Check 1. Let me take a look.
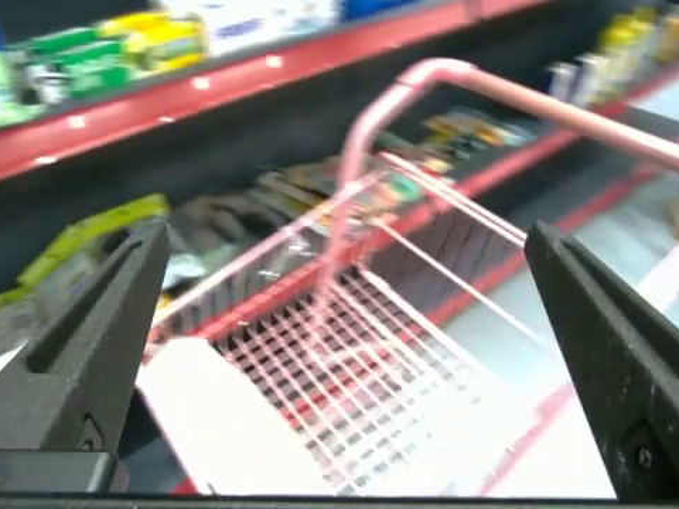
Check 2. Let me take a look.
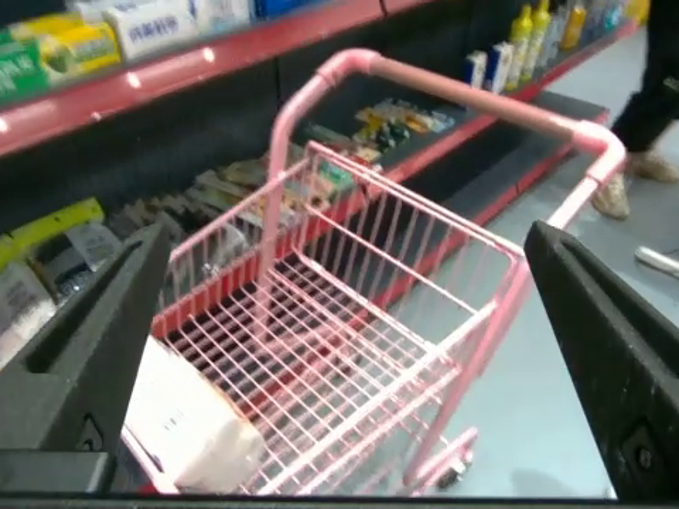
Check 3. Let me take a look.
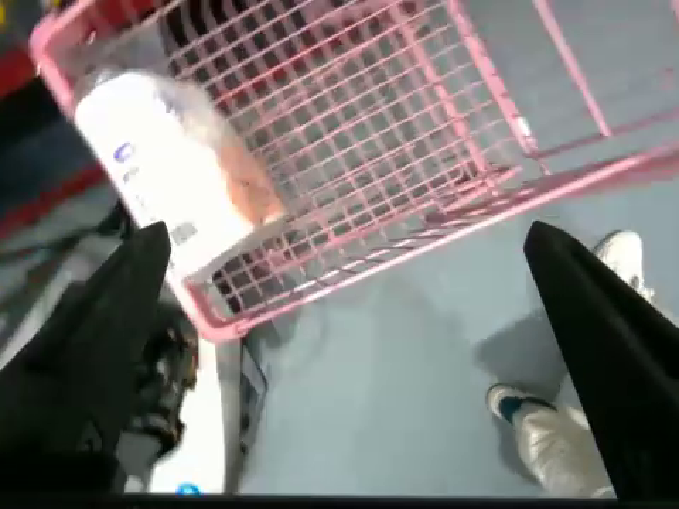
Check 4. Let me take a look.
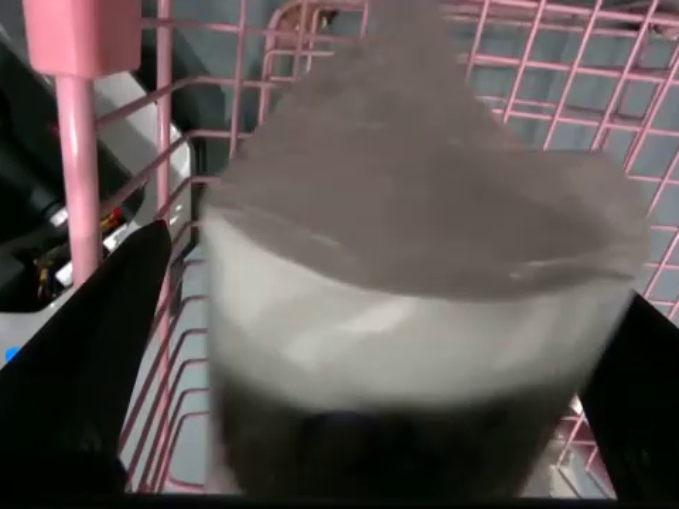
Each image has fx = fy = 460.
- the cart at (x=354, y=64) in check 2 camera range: 72.9 cm.
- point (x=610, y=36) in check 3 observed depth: 115.9 cm.
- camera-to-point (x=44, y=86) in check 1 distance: 47.0 cm.
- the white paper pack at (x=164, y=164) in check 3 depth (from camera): 35.9 cm.
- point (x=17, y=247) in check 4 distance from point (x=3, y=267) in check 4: 18.0 cm.
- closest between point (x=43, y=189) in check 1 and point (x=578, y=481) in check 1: Point (x=43, y=189) in check 1.
